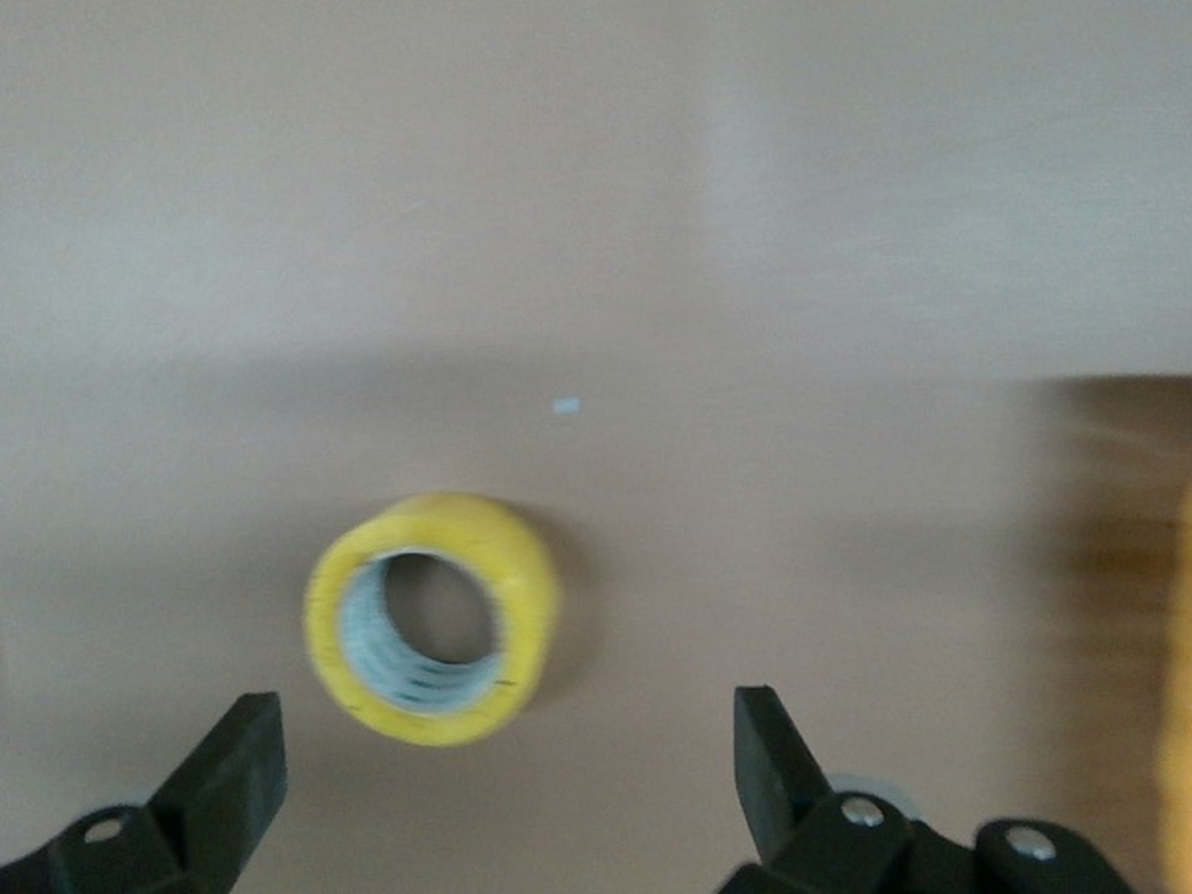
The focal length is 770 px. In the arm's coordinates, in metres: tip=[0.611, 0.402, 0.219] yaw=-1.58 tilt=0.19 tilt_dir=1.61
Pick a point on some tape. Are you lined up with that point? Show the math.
Tape: pixel (413, 696)
Going straight down, the gripper lands at: (617, 491)
Error right in the image: about -0.093 m
Error up in the image: about -0.094 m
Image right, in the arm's axes = (cos(yaw), sin(yaw)) = (cos(-1.58), sin(-1.58)) = (-0.009, -1.000)
Image up, in the arm's axes = (-sin(yaw), cos(yaw)) = (1.000, -0.009)
Move = error right * image right + error up * image up = -0.093 * (-0.009, -1.000) + (-0.094) * (1.000, -0.009) = (-0.093, 0.094) m
New position = tip + move = (0.611, 0.402) + (-0.093, 0.094) = (0.518, 0.496) m
Length of the move = sqrt((-0.093)^2 + 0.094^2) = 0.132 m
Lined up (within 0.02 m)? 0.132 >= 0.02, so no
